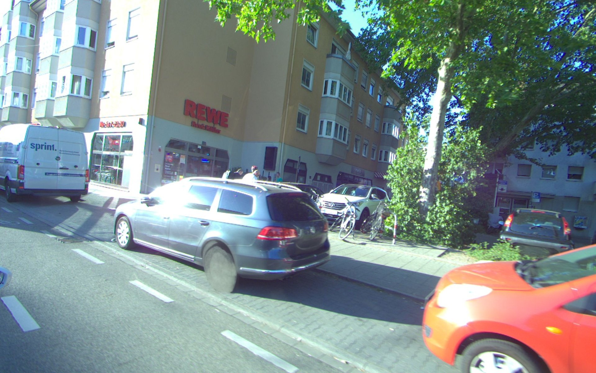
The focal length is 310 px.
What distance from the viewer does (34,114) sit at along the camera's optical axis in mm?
21061

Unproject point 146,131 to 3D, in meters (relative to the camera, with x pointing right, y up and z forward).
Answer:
(-7.40, 2.97, 14.84)

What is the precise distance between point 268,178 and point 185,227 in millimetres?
12218

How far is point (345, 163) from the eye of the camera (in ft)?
85.2

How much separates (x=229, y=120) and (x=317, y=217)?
15670 mm

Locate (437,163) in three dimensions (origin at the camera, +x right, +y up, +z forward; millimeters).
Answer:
(4184, 914, 9305)

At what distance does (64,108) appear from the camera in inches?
715

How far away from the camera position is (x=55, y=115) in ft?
65.6

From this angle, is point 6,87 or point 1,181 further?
point 6,87

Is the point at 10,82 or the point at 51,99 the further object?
the point at 10,82

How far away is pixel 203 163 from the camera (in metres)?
21.9

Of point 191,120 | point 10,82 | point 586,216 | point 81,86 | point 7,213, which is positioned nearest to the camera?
point 7,213

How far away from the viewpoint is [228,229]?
428 cm

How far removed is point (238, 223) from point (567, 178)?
36437mm

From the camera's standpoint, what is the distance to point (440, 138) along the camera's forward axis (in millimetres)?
9296

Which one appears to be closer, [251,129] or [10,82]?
[251,129]

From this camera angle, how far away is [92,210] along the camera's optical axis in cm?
994

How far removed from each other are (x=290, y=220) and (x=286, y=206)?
61cm

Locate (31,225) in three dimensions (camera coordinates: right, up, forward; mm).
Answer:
(-6366, -691, 7290)

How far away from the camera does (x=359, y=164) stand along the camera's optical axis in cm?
2823

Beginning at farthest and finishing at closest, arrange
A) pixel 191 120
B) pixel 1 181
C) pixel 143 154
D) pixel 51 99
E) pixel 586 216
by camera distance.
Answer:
pixel 586 216 > pixel 51 99 > pixel 191 120 > pixel 143 154 > pixel 1 181

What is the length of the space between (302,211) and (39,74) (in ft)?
83.6

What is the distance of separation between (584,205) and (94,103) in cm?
4030
